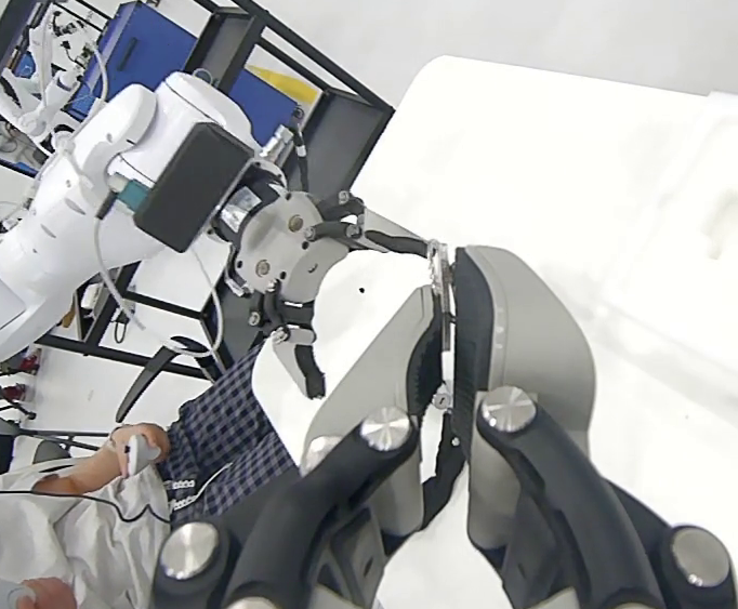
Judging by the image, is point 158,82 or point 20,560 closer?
point 20,560

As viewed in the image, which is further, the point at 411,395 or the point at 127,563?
the point at 127,563

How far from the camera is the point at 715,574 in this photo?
0.06 m

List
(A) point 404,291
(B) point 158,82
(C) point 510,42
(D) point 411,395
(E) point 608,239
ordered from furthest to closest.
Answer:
(B) point 158,82 → (C) point 510,42 → (A) point 404,291 → (E) point 608,239 → (D) point 411,395

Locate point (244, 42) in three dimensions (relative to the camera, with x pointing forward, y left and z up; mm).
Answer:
(1061, 255, 526)

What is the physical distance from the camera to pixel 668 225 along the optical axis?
394 mm

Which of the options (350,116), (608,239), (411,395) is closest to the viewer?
(411,395)

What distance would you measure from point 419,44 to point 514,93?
1619 millimetres

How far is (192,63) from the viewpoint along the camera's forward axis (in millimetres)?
1326

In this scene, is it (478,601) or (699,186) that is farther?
(478,601)

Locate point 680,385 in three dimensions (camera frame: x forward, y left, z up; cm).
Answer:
(38.4, -24.8, -6.7)

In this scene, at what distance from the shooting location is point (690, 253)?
37.4 cm

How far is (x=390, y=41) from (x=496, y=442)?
2421mm

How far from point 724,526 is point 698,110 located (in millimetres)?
359

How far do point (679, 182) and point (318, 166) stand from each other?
1.11 metres

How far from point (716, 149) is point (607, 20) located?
4.101ft

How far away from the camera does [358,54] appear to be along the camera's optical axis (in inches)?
93.16

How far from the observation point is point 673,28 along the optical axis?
1.17 m

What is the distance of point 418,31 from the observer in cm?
206.5

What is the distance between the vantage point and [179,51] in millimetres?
2082

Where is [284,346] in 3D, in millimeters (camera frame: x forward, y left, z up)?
(373, 59, -28)

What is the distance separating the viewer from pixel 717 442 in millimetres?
351

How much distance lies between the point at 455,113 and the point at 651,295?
0.42 m
